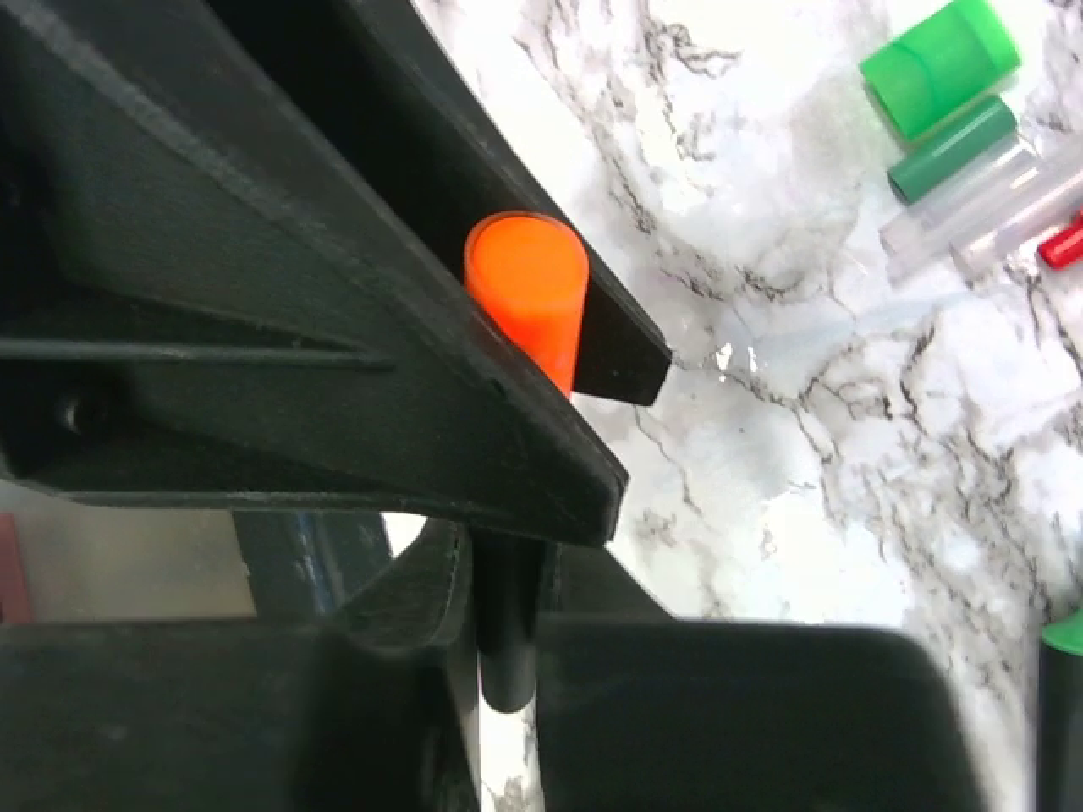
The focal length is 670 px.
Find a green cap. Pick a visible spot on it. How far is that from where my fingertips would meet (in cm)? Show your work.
Where the fingertips would meet: pixel (518, 497), depth ≈ 14.9 cm
Green cap: pixel (987, 122), depth ≈ 17.1 cm
Ahead = object depth − fingertip depth = 17.1 − 14.9 = 2.2 cm
Right of the fingertips ≈ 12.1 cm
Down from the fingertips ≈ -9.5 cm
Straight-line distance = √(ahead² + right² + down²) = √(2.2² + 12.1² + (-9.5)²) = 15.5 cm
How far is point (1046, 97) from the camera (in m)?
0.172
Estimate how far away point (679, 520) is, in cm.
24.0
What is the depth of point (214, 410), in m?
0.086
